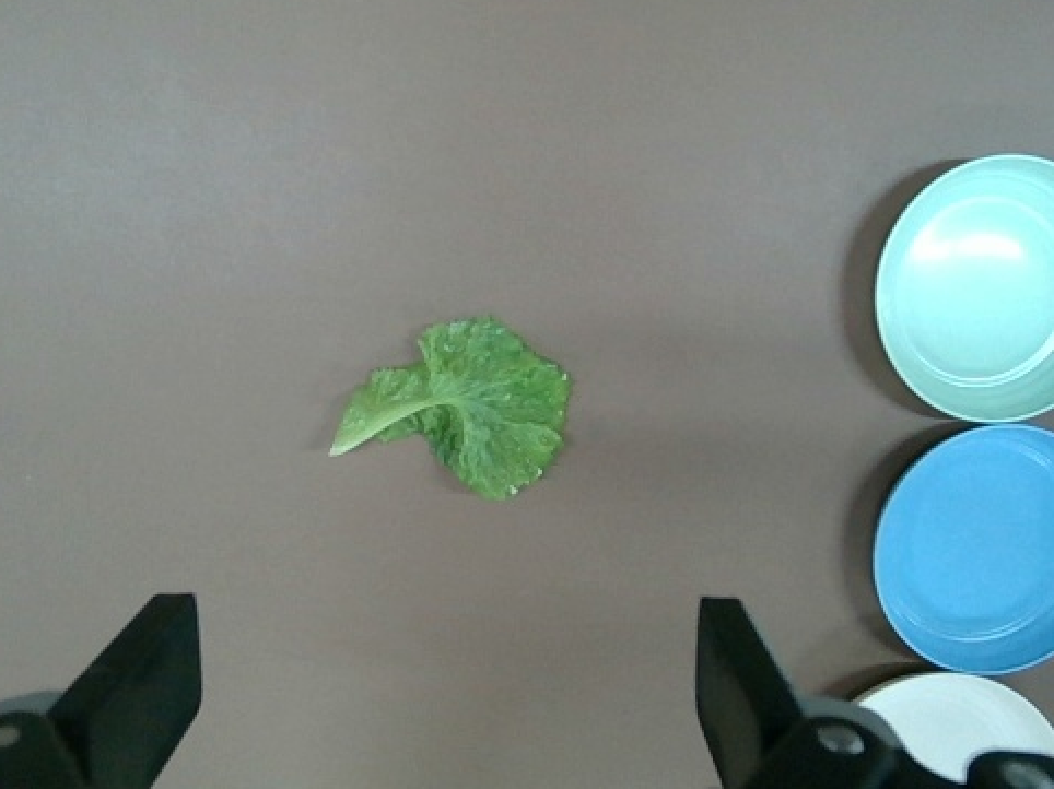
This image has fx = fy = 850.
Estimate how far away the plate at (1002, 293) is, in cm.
63.4
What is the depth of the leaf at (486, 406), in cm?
61.5
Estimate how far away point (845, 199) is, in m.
0.629
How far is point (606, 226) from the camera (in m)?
0.616
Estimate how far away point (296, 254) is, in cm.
59.9
